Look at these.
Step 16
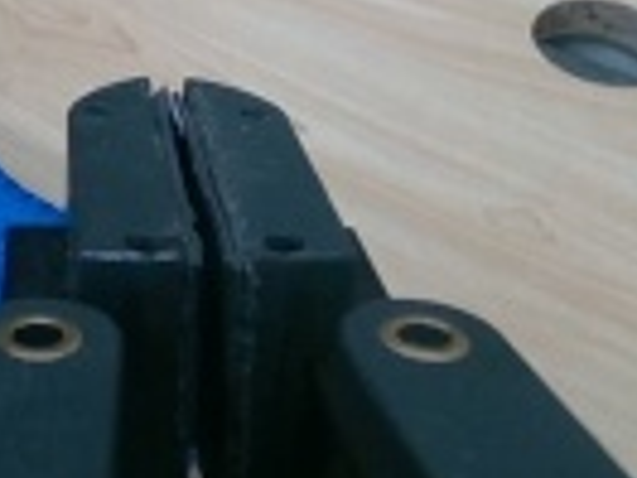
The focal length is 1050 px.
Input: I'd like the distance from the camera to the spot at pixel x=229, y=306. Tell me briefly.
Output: Estimated at 8.2cm.
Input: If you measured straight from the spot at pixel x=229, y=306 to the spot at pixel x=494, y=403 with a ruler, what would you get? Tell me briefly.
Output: That's roughly 2.2cm.
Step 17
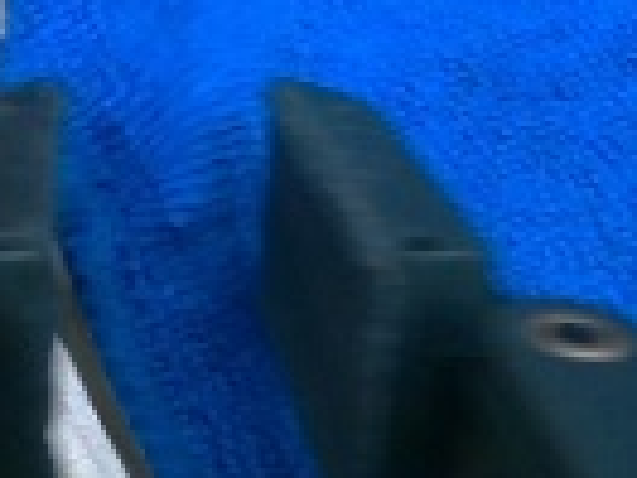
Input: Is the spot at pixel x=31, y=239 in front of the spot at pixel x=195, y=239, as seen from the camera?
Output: yes
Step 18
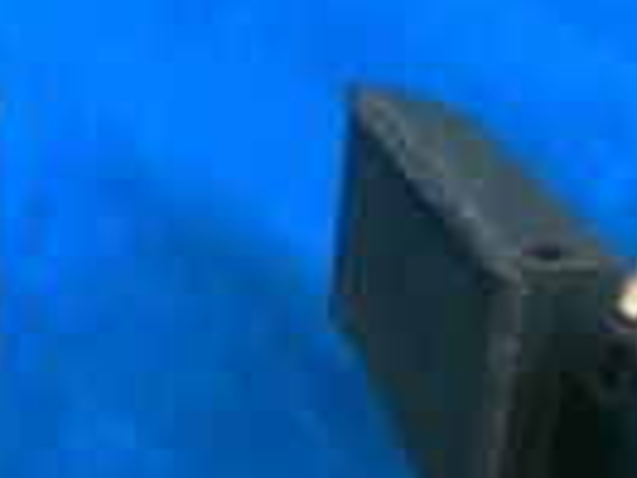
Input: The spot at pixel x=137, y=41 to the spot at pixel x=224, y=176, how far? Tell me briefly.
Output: Around 2.2cm.
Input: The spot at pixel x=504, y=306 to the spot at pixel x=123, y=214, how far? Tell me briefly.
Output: About 6.5cm.
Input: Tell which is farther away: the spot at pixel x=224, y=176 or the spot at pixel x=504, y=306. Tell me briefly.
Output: My answer is the spot at pixel x=224, y=176.
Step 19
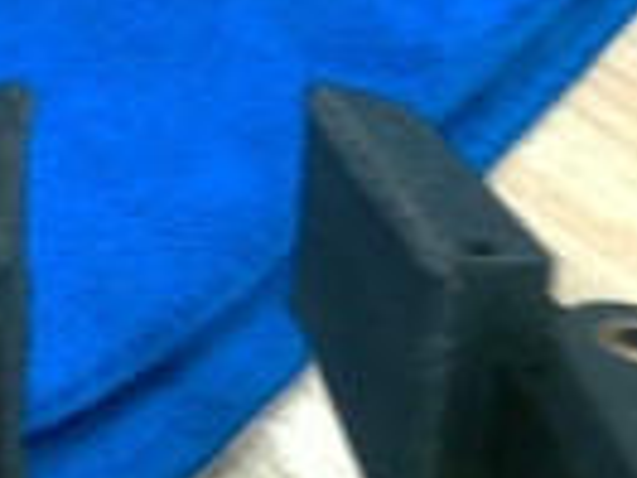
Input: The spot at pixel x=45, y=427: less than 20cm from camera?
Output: yes
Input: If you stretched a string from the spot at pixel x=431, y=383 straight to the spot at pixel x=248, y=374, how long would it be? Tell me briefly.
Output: Around 7.0cm.
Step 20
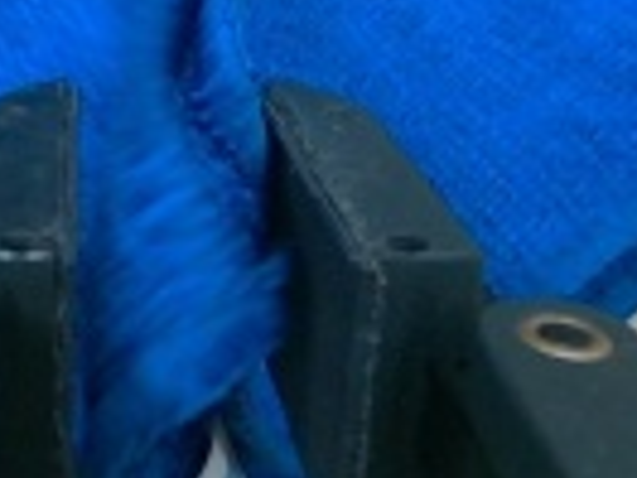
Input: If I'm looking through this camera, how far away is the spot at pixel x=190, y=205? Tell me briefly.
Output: That's 9.1cm.
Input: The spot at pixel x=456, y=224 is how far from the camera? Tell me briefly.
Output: Depth: 8.1cm.
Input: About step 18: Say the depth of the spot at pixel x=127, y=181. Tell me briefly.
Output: About 13.0cm from the camera.
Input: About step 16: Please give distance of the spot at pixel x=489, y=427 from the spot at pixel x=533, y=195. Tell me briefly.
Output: Straight line: 29.2cm.
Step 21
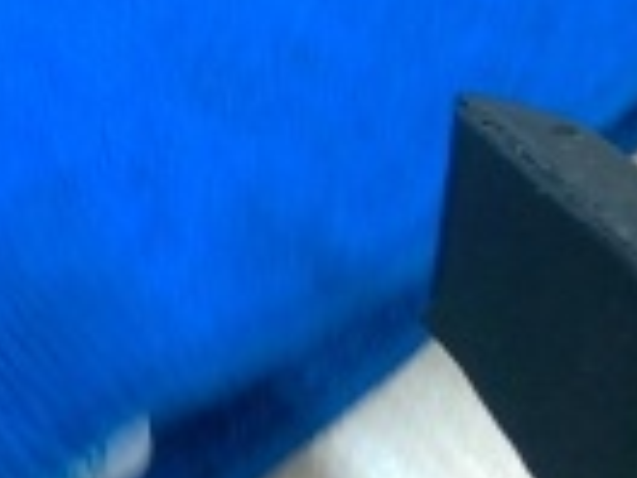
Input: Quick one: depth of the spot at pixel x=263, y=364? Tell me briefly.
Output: 12.4cm or so.
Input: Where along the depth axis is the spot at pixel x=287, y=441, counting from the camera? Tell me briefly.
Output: It's 14.3cm away.
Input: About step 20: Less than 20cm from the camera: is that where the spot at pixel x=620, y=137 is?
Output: yes
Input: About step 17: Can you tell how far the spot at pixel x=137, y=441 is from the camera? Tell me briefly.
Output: It's about 9.4cm away.
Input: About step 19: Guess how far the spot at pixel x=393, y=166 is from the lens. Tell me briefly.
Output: The depth is 8.8cm.
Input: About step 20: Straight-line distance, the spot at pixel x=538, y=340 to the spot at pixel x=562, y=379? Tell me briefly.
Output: ~0.5cm
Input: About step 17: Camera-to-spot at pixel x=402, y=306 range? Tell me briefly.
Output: I'd estimate 7.3cm.
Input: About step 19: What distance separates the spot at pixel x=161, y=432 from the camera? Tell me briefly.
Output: Somewhere near 13.9cm.
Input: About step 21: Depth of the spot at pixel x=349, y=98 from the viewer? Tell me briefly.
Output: 13.3cm or so.
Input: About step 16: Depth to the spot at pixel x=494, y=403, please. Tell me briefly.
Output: Roughly 6.9cm.
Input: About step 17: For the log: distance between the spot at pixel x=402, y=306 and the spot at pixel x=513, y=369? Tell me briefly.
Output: About 0.8cm.
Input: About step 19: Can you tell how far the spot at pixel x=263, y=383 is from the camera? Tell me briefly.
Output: The camera is 14.4cm from the spot at pixel x=263, y=383.
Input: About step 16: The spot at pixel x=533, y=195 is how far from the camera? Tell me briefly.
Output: The camera is 35.3cm from the spot at pixel x=533, y=195.
